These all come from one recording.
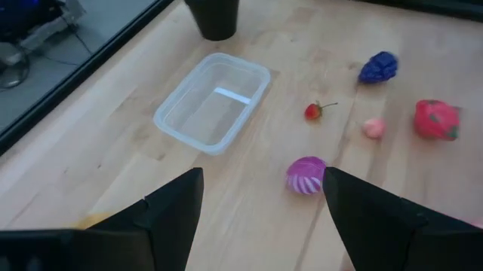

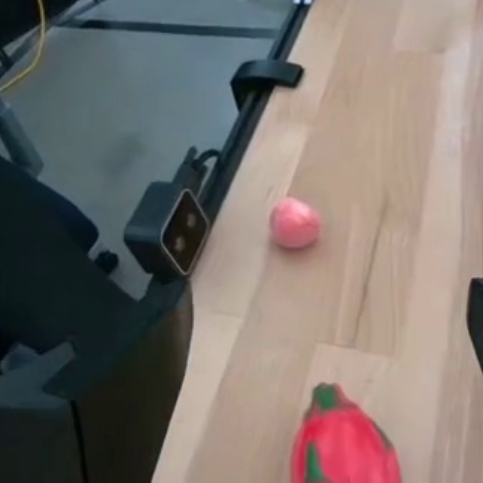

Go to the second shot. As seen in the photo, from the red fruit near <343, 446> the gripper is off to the left.
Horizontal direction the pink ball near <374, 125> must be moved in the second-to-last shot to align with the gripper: left.
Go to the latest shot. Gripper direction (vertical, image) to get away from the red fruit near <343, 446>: up.
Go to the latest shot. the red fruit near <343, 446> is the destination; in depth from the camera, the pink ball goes closer
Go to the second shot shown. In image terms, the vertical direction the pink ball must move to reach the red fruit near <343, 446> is down.
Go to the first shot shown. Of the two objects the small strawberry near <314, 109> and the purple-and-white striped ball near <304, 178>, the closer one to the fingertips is the purple-and-white striped ball.
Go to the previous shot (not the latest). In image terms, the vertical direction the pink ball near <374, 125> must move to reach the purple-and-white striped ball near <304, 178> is down.
